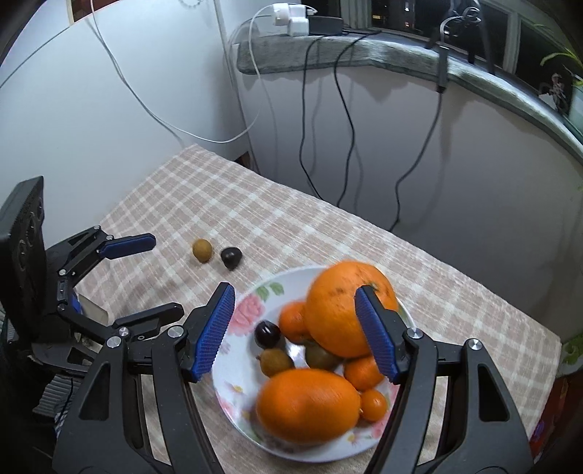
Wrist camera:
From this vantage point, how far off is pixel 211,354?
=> 77 mm
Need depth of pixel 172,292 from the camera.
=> 237 mm
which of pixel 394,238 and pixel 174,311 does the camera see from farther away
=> pixel 394,238
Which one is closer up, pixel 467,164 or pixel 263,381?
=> pixel 263,381
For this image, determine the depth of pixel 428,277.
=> 218 mm
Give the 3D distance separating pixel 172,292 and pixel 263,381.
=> 151 mm
